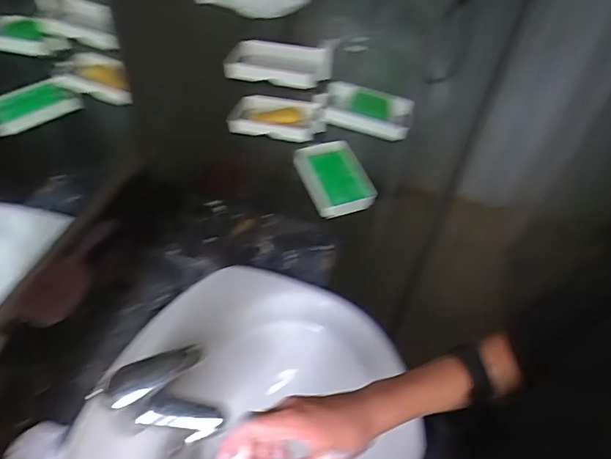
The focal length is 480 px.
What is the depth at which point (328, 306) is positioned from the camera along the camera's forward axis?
2.545 ft

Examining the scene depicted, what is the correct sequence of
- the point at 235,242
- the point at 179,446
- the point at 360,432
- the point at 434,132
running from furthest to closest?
the point at 434,132
the point at 235,242
the point at 179,446
the point at 360,432

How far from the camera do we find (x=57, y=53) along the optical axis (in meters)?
0.775

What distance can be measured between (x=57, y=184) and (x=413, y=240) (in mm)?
776

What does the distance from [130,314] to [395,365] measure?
42.8cm

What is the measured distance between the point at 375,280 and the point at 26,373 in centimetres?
75.0

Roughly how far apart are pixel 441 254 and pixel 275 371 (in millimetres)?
608

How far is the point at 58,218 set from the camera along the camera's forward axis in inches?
33.92

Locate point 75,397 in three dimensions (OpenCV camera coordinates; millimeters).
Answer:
(-314, 229, 655)

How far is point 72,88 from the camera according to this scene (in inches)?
31.34

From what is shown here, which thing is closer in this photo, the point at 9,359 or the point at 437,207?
the point at 9,359

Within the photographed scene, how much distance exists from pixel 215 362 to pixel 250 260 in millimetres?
207

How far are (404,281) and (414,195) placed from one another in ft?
0.792

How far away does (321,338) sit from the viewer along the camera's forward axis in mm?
763

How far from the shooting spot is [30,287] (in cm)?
73.9

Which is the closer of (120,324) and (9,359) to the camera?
(9,359)

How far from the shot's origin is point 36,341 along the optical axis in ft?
2.300

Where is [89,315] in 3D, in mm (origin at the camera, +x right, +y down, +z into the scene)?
(-333, 133, 741)

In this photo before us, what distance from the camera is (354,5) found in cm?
117.1

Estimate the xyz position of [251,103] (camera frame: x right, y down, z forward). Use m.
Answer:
(-0.091, -0.213, 0.808)

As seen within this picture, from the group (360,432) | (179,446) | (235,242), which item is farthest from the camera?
(235,242)

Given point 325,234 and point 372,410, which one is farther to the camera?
point 325,234

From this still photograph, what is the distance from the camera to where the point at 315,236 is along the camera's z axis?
0.915 metres
